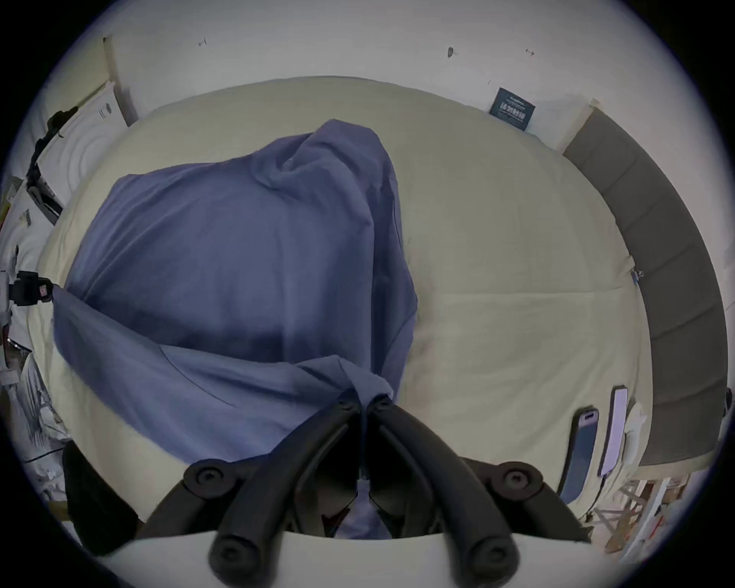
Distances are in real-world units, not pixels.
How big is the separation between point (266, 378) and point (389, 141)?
14.70 inches

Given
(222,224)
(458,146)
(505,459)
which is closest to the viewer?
(505,459)

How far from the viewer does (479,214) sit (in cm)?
25.6

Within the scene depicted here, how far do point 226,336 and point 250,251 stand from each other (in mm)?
88

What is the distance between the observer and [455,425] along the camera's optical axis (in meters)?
0.161

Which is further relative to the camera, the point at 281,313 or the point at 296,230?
the point at 296,230

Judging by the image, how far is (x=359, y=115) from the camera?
34.2cm

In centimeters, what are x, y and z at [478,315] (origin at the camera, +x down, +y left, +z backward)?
(2.1, -11.2, -20.1)

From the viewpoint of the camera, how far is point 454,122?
0.399 m

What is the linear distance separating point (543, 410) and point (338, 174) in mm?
345

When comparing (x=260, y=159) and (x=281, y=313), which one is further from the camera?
(x=260, y=159)

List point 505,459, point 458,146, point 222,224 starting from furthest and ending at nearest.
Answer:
point 458,146, point 222,224, point 505,459

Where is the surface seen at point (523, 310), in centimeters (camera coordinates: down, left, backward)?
(1.9, -18.1, -20.9)

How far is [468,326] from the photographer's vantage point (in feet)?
0.640

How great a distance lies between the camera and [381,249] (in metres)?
0.208

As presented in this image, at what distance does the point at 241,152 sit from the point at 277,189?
0.464ft

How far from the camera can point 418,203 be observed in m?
0.246

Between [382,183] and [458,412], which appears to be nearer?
[458,412]

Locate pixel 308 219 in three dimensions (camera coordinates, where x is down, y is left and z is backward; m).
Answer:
(-0.078, 0.061, -0.213)

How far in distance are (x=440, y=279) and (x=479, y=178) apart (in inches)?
8.80

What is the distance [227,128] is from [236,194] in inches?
10.34

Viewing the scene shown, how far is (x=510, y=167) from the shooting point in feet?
1.097

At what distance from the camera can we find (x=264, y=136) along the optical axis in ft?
0.924
